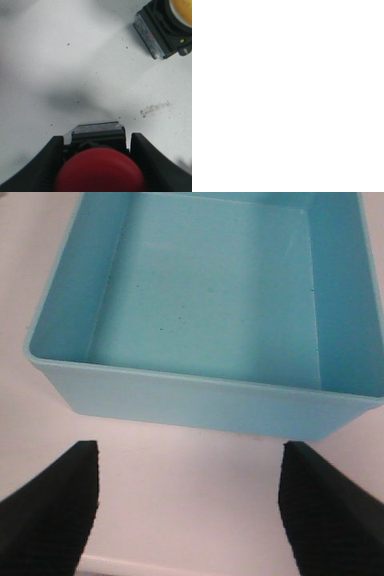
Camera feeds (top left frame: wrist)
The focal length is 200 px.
Could you check which is nearer to the camera, the red button near (97, 169) or pixel (95, 15)?
=> The red button near (97, 169) is closest.
Of the two, pixel (119, 91) and pixel (119, 176), which is closest to the camera?
=> That would be pixel (119, 176).
Who's farther from the camera here, pixel (16, 83) or pixel (161, 56)?
=> pixel (16, 83)
Distance of the red button near (97, 169) relative to pixel (52, 164)?
=> Looks like 0.020 metres.
What's the depth to pixel (6, 133)?
=> 0.158 metres from the camera.
What's the distance to pixel (52, 164) from the camera position?
=> The camera is 0.085 metres from pixel (52, 164).
what's the real distance pixel (119, 91) to pixel (119, 176)
=> ~0.083 metres
How far off is pixel (16, 83) from pixel (95, 15)?
=> About 0.079 metres.
